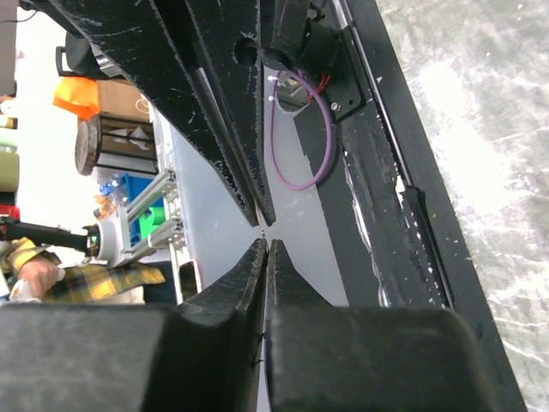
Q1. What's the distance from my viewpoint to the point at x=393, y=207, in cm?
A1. 39.4 cm

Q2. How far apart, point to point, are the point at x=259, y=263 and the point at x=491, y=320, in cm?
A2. 31.0 cm

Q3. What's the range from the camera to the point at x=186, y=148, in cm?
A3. 75.6 cm

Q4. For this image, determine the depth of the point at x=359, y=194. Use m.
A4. 0.425 m

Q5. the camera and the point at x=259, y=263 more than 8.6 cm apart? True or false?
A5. true

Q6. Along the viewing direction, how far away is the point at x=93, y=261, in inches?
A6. 36.6 in

